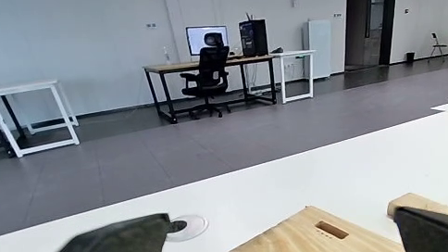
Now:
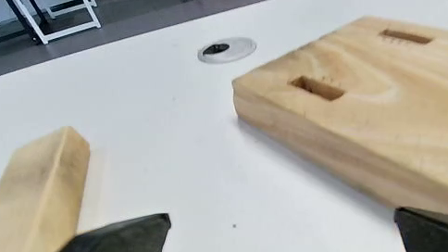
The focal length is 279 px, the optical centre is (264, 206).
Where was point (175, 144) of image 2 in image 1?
out of view
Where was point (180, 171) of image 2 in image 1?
out of view
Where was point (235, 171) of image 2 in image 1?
out of view
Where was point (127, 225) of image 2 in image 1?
on the gripper
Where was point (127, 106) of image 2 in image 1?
out of view
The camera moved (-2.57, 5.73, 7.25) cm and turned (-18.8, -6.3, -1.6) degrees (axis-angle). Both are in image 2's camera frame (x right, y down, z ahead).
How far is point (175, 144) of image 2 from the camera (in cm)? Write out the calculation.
Same point in image 1: out of view, so can't triangulate
Estimated depth ≈ 20.6 cm
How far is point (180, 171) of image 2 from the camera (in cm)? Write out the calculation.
Same point in image 1: out of view, so can't triangulate
Estimated depth ≈ 18.6 cm
